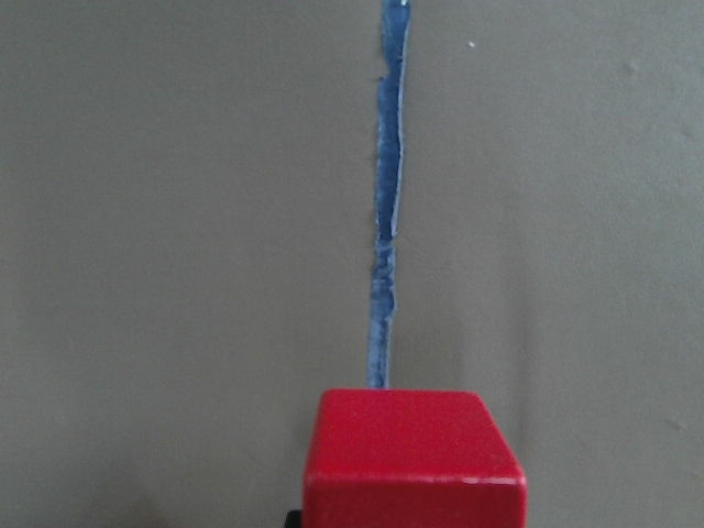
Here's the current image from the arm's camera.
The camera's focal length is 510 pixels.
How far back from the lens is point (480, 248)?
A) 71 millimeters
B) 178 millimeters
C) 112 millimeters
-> B
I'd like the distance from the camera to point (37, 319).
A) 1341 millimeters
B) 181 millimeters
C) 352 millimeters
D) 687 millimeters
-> B
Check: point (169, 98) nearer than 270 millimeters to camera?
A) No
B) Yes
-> B
